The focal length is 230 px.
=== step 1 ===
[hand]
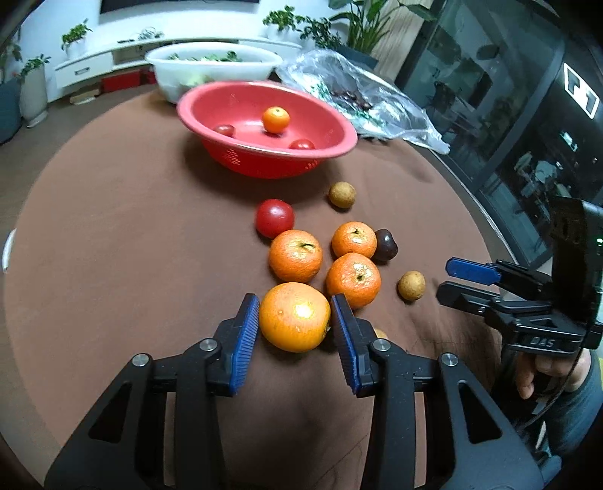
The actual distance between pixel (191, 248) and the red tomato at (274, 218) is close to 6.9 cm.
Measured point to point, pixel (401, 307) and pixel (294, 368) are 11.2 cm apart.
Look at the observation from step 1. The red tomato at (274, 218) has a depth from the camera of 17.6 cm.
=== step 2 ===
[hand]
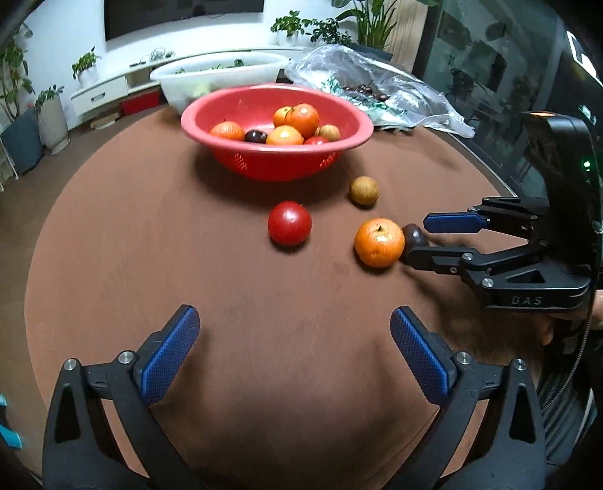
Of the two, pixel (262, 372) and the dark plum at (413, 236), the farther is the dark plum at (413, 236).
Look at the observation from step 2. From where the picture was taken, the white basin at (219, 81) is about 23.9 cm away.
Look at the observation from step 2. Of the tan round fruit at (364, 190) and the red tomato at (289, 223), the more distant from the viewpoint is the tan round fruit.
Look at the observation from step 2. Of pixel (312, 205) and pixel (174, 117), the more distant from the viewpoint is pixel (174, 117).
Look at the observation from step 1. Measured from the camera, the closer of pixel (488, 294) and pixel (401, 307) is pixel (488, 294).
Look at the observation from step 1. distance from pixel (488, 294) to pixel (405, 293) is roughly 7.7 cm
